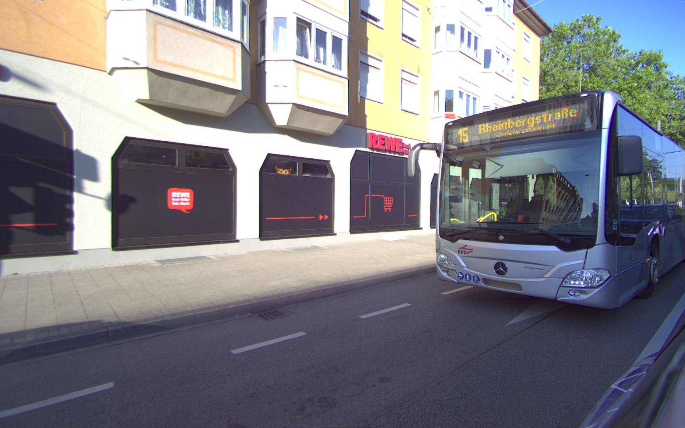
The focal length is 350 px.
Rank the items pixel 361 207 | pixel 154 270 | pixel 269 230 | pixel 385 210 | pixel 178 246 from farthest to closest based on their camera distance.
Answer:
1. pixel 385 210
2. pixel 361 207
3. pixel 269 230
4. pixel 178 246
5. pixel 154 270

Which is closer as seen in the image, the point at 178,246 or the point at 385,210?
the point at 178,246

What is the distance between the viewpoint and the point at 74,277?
6489 mm

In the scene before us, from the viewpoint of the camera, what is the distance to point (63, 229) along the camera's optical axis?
727 centimetres

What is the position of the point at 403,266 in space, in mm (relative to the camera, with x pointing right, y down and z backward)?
(1507, 1248, -8154)

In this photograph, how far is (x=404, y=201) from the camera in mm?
14878

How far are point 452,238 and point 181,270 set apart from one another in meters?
5.32

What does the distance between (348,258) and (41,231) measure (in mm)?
6502

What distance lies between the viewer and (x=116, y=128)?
7.79 m

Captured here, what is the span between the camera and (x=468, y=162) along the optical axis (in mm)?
6674

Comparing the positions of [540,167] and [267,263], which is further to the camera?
[267,263]

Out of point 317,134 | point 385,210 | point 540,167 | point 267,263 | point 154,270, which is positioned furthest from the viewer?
point 385,210

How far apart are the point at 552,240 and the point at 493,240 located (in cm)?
76

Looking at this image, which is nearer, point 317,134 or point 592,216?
point 592,216

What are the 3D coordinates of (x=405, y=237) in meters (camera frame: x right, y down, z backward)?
(2.60, 1.02, -13.68)

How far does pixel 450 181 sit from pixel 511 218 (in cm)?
117

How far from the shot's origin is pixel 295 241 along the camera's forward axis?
11.1 meters

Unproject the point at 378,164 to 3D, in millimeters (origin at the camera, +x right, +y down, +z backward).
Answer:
(1570, -1675, -13695)

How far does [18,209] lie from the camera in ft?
22.3

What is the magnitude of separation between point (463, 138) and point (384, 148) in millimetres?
8130

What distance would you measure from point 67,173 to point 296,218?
5842 millimetres

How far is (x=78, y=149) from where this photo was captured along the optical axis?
7.33 m

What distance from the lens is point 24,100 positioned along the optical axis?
22.3 feet
